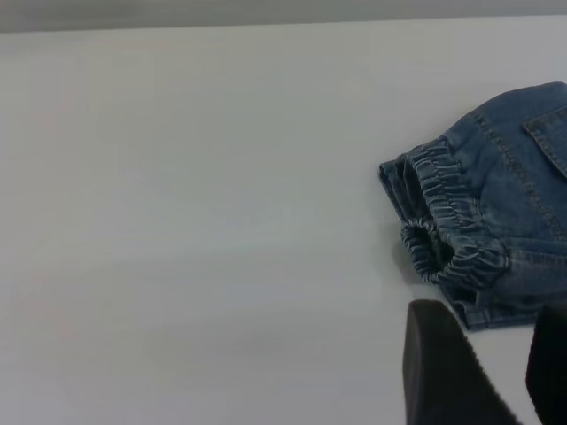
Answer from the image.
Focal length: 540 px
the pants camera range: 47.5 cm
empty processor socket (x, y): no empty processor socket in this image
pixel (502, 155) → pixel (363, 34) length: 29.0 cm
